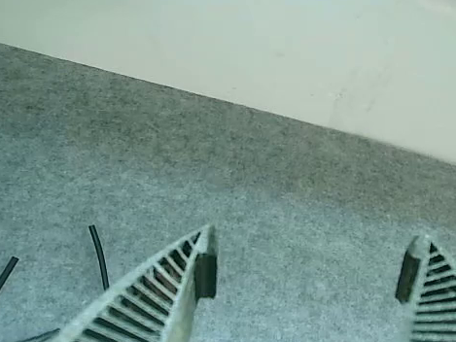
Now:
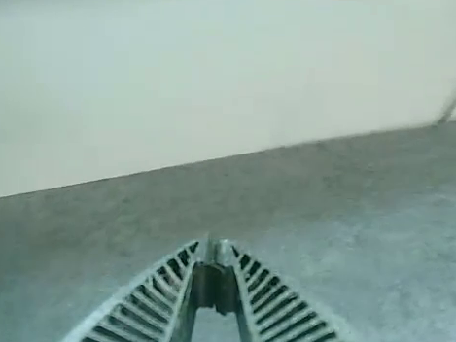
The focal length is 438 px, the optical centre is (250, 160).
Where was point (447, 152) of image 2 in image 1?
out of view
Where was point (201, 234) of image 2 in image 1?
[238, 175]
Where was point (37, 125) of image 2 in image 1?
[140, 13]
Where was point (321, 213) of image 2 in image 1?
[346, 202]
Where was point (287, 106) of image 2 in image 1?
[360, 96]
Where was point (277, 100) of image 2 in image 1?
[355, 87]
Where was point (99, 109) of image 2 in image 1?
[202, 24]
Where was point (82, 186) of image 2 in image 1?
[146, 84]
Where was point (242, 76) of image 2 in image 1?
[340, 53]
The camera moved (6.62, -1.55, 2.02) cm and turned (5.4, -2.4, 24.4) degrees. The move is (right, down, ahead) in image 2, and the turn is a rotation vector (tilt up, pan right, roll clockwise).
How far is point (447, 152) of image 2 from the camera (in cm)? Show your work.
Match in image 1: out of view, so can't triangulate
Depth by eye ~ 47.4 cm
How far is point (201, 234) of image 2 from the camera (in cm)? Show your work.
Match in image 1: (238, 175)
Lens distortion: small
Corrected for the turn = (238, 175) rotated by (-5.4, 2.4, -24.4) degrees = (272, 215)
Parallax in x = 272 - 201 = 71 px
Pixels from centre = 272 - 250 = 22 px
Depth = (focal length * move right - pixels from centre * move ahead) / parallax = (438 * 6.62 - 22 * 2.02) / 71 = (2899.56 - 44.44) / 71 = 2855.12 / 71 = 40.2 cm
